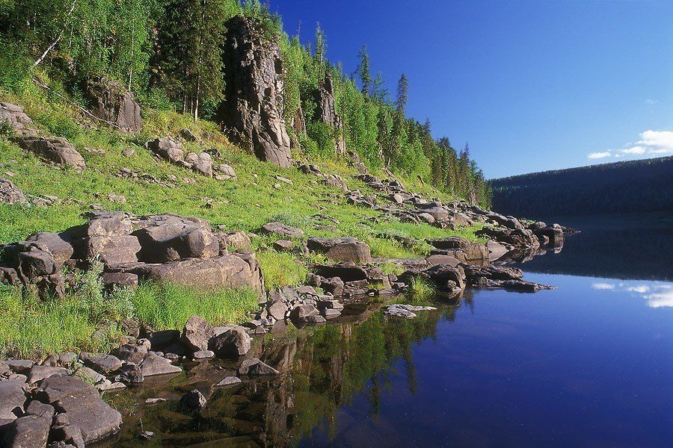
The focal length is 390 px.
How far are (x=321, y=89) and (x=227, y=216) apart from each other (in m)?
47.3

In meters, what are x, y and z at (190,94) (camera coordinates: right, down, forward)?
(-14.70, -13.05, 38.84)

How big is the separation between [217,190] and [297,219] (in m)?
6.97

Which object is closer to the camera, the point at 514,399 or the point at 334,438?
the point at 334,438

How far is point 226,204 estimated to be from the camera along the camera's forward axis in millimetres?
22688

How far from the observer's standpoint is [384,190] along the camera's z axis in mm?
47594

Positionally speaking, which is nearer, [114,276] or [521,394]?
[521,394]

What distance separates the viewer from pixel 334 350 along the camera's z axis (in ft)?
29.4

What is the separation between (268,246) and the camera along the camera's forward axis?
52.5 ft

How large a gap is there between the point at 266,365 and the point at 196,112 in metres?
36.3

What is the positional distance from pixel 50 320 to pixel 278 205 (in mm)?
18921

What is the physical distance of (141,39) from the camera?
34.6 meters

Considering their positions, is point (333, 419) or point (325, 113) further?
point (325, 113)

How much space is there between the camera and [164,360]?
7.57 m

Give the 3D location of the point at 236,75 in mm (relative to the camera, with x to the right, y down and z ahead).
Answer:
(-11057, -16523, 42781)

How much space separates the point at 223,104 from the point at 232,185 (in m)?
18.4

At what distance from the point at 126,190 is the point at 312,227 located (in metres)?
9.65

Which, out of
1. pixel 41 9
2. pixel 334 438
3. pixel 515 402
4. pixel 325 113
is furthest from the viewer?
pixel 325 113

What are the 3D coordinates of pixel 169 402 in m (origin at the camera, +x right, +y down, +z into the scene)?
(-2.69, 2.88, 6.23)

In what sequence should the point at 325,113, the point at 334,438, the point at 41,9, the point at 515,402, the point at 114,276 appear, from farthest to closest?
the point at 325,113 > the point at 41,9 > the point at 114,276 > the point at 515,402 > the point at 334,438

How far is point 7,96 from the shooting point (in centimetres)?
2255

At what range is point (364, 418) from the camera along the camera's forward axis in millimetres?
6066

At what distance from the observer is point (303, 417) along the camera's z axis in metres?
6.05
